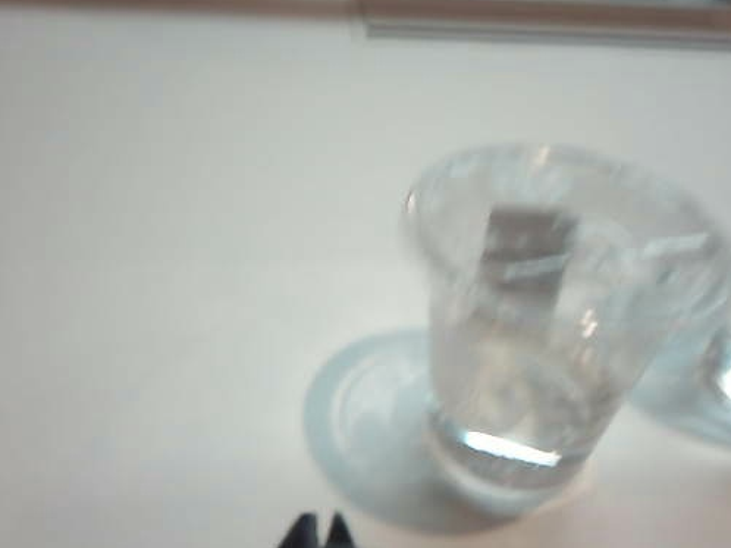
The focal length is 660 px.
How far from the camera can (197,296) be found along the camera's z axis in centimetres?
32.7

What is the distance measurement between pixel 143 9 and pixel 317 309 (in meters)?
0.470

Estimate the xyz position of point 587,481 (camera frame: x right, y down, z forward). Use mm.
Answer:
(85, 79, 253)

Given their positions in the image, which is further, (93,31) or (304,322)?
(93,31)

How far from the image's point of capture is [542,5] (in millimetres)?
750

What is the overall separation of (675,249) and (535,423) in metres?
0.069

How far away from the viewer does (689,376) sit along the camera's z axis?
11.78 inches

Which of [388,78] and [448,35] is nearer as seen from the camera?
[388,78]

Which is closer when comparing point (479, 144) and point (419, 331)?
point (419, 331)

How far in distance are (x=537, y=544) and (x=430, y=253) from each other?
11.8 centimetres

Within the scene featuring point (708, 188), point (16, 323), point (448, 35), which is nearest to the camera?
point (16, 323)

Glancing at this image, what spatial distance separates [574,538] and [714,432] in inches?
3.38

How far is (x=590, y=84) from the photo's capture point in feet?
1.885

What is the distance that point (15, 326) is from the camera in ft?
1.001

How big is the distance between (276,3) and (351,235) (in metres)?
0.419

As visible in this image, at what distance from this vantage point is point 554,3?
2.487 feet

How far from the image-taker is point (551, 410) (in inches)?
8.04

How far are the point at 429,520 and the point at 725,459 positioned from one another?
0.125 metres

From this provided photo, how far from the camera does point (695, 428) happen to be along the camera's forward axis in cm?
27.5

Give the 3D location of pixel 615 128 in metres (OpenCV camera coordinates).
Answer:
(0.193, -0.112, 0.508)

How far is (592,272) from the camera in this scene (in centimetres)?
19.8

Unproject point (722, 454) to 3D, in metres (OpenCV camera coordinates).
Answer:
(0.143, 0.073, 0.265)

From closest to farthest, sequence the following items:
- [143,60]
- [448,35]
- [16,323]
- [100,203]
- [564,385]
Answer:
[564,385] < [16,323] < [100,203] < [143,60] < [448,35]
